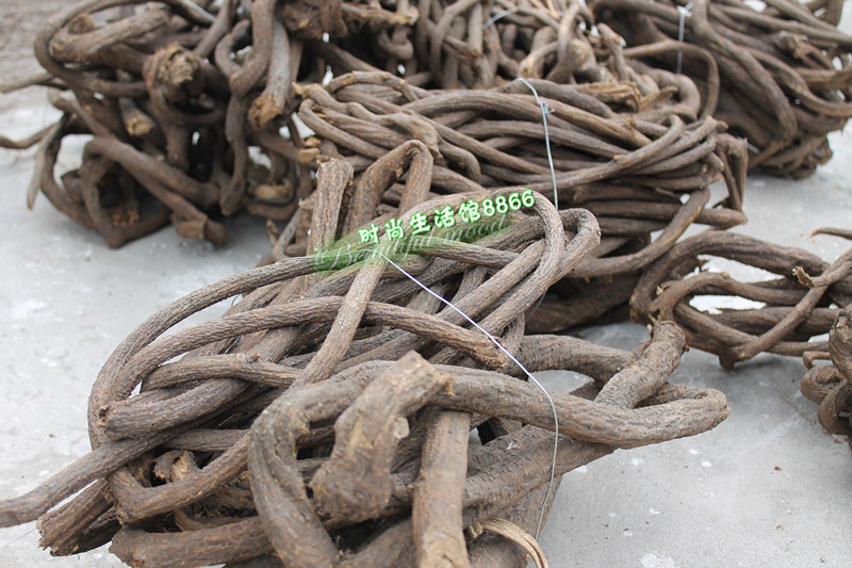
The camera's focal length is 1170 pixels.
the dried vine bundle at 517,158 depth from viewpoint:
1.45 m.
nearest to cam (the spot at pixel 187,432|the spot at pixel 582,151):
The spot at pixel 187,432.
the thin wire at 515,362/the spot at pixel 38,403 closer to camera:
The thin wire at 515,362.
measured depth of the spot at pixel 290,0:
1.68 m.
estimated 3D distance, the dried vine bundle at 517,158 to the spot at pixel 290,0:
0.46 m.
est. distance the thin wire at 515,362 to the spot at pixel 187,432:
0.32 m.
